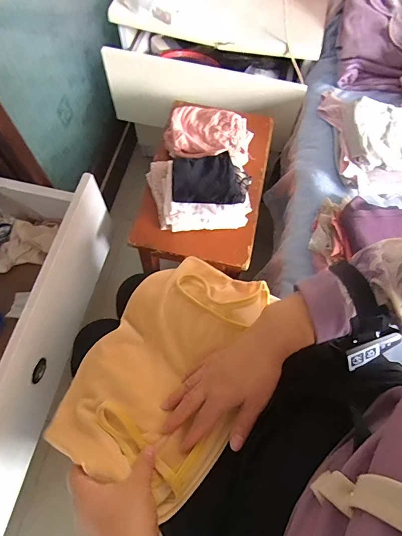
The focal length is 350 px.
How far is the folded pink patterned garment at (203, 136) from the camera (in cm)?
65.9
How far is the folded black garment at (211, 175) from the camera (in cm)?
59.3
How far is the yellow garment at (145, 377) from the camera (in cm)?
42.9
